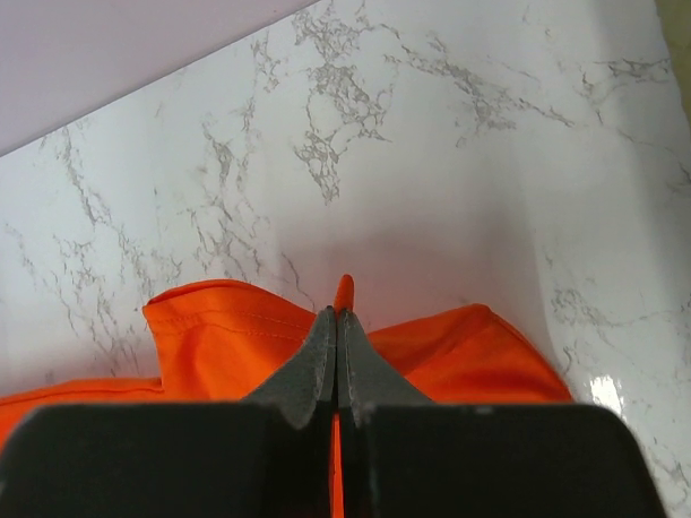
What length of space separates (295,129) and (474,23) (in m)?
0.13

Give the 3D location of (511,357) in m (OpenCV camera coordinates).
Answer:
(0.088, 0.053, 0.234)

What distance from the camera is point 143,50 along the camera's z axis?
1.065ft

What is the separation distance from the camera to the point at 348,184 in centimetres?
28.3

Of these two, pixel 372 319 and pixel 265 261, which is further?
pixel 265 261

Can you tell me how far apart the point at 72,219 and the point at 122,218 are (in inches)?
2.55

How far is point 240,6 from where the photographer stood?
29.8 centimetres

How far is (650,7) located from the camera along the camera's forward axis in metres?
0.22

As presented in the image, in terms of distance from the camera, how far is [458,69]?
0.26 m

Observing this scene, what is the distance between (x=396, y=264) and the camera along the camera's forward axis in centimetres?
26.8

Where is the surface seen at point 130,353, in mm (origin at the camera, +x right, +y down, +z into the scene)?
(-174, 76, 355)

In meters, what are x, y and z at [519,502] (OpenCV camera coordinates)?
(0.012, 0.016, 0.029)

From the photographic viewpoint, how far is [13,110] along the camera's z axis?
0.37 meters

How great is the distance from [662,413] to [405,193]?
172mm

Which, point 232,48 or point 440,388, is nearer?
point 440,388

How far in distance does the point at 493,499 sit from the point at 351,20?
0.31m

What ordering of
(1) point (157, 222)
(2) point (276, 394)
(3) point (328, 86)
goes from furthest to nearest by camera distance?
1. (1) point (157, 222)
2. (3) point (328, 86)
3. (2) point (276, 394)

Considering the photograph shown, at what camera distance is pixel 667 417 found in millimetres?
208

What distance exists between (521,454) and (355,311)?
24.6 centimetres

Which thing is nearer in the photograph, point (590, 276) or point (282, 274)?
point (590, 276)

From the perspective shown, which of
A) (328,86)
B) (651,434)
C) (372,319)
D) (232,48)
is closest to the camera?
(651,434)

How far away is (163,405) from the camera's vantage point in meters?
0.04

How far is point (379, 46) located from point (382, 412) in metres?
0.29
